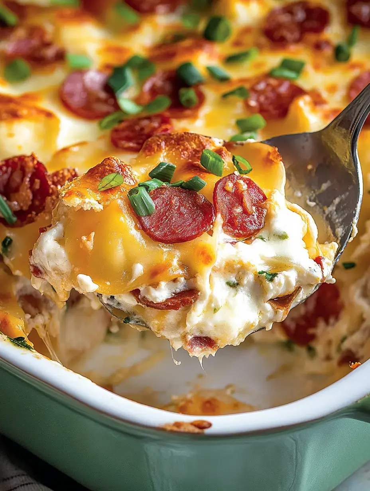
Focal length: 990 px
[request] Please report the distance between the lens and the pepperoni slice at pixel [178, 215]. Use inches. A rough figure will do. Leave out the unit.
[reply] 15
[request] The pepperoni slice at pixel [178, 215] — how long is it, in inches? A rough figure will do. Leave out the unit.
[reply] 1
